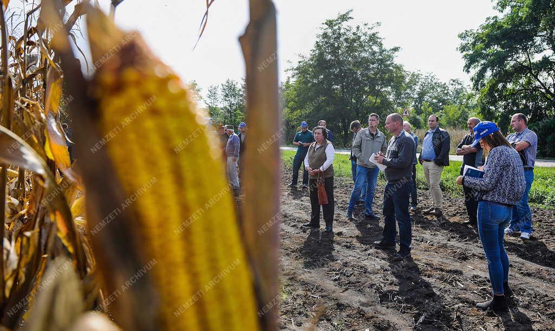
width of the woman holding papers: 0.42 m.
length of the woman holding papers: 1.88 m.
